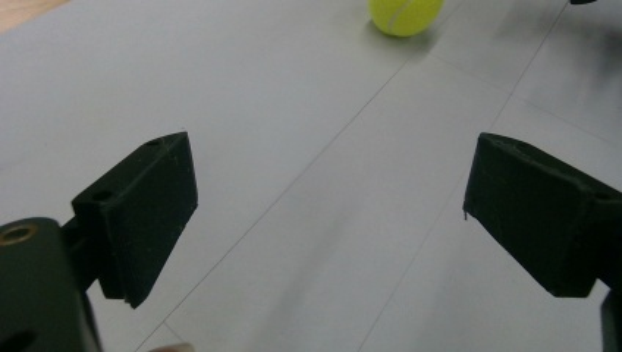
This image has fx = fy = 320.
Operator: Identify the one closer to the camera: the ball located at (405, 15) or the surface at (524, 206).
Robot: the surface at (524, 206)
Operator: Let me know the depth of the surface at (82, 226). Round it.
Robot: about 6 cm
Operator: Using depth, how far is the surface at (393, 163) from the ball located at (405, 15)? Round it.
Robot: about 14 cm
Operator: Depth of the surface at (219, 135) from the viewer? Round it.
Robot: about 23 cm
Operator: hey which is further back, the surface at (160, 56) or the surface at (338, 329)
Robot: the surface at (160, 56)
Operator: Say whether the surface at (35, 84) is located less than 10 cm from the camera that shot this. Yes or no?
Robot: no
